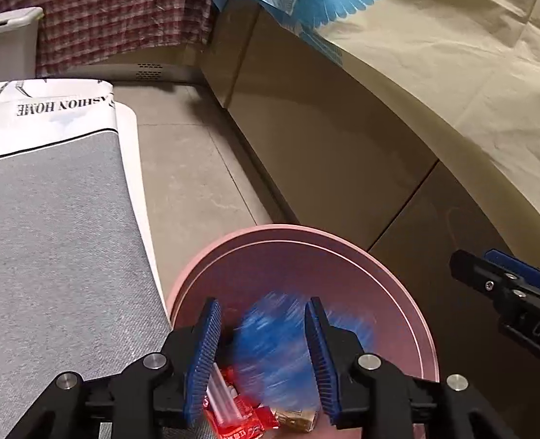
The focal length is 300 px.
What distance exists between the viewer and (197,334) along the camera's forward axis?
90 mm

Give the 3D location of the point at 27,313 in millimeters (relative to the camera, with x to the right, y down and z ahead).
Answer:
(-132, 50, 118)

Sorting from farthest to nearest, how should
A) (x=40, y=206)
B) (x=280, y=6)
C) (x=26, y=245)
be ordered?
(x=280, y=6) > (x=40, y=206) > (x=26, y=245)

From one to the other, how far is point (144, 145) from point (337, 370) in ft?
2.665

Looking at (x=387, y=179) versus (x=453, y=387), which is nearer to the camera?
(x=453, y=387)

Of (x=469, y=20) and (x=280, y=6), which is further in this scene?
(x=280, y=6)

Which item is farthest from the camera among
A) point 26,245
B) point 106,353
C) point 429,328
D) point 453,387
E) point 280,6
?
point 280,6

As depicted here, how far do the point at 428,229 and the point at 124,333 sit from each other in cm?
34.4

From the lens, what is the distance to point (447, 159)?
0.254 m

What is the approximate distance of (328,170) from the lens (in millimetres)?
494

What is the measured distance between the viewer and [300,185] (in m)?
0.567

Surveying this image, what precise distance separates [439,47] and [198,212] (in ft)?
1.849

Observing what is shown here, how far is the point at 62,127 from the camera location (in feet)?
0.741

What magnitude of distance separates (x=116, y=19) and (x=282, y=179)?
80.1 cm

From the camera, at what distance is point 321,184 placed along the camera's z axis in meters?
0.516

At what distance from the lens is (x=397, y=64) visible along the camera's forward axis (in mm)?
272

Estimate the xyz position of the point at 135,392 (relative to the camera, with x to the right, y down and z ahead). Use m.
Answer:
(-0.033, 0.043, 0.060)

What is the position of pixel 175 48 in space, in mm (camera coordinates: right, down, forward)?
(-353, -648, 960)

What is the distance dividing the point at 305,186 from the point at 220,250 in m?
0.338

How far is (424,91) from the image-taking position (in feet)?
0.823

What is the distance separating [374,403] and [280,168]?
0.583 meters

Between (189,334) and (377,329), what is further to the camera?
(377,329)

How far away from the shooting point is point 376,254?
419mm
